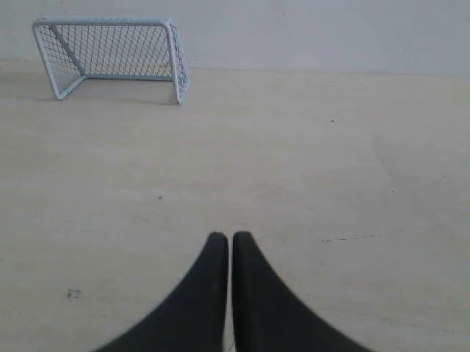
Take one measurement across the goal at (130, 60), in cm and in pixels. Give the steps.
Physical span ≈ 21.7 cm
Edge pixels: (42, 60), (186, 61)
Span in the image = √((186 - 42)² + (61 - 60)²) = 144 px
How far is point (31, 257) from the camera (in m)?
0.331
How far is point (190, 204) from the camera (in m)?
0.384
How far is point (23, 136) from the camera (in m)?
0.498
